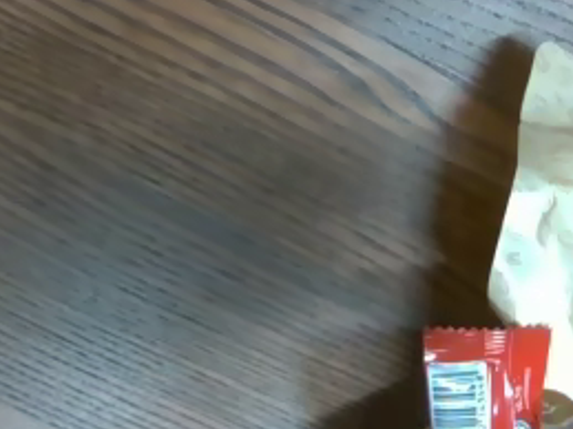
How far away does the spot at pixel [394, 244] sit from the point where this was shot?
Approx. 227 mm
How far away does the spot at pixel [7, 129] sit from the point where this was shot?
Approx. 218 mm
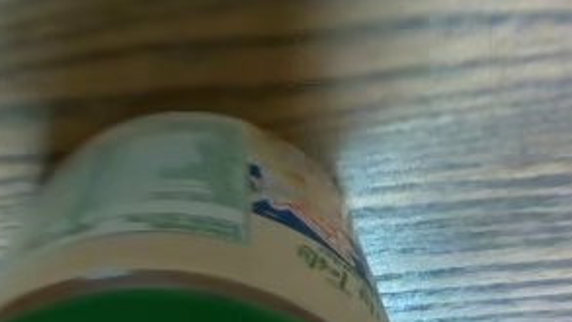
How far away does the spot at pixel [139, 38] sit from the point where this was shot?
Approx. 117 mm
How far away does the spot at pixel [428, 30] sit from the point where this was shot?
Approx. 122 mm
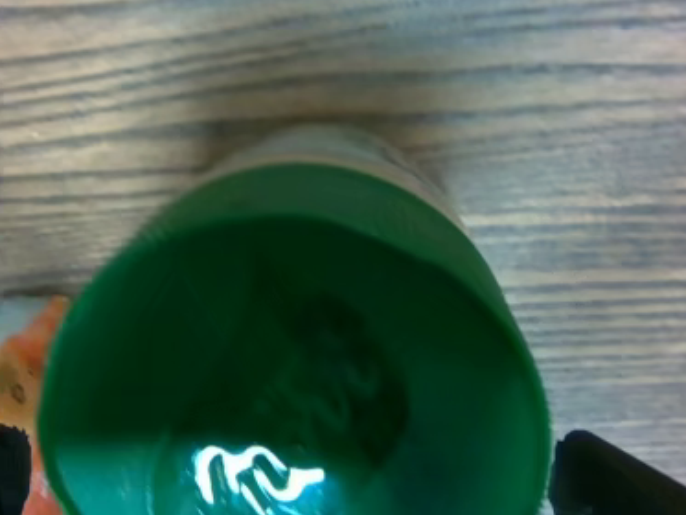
How far away does the spot at pixel [227, 113] sit from the point where this was shot?
Approx. 144 mm
How far away does the spot at pixel [583, 76] sit from the point where this was shot?
Approx. 141 mm
